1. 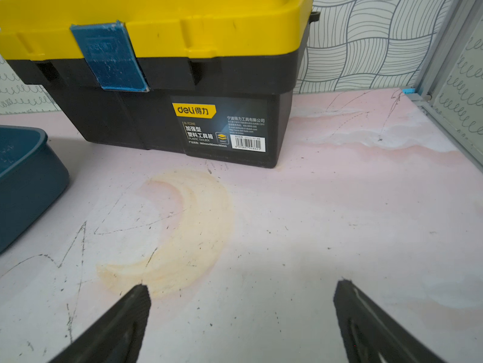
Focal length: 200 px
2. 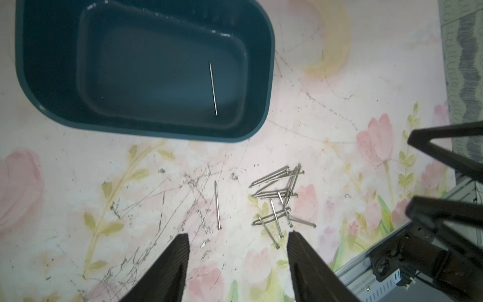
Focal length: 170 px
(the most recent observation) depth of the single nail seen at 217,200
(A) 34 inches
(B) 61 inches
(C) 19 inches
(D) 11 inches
D
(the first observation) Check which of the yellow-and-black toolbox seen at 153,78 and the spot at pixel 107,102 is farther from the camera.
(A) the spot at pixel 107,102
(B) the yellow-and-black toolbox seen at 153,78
A
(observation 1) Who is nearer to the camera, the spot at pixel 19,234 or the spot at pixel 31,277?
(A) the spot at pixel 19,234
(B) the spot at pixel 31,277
B
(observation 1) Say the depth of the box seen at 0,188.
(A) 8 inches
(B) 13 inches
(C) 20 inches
A
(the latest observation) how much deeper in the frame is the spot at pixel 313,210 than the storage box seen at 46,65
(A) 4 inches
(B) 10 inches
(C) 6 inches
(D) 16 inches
C
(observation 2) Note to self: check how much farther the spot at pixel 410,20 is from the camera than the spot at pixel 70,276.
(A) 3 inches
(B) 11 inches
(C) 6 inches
C
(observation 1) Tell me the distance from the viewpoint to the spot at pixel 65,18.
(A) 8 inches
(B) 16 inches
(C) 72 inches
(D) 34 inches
A
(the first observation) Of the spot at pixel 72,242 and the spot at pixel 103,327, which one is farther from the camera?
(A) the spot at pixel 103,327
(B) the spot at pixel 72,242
B
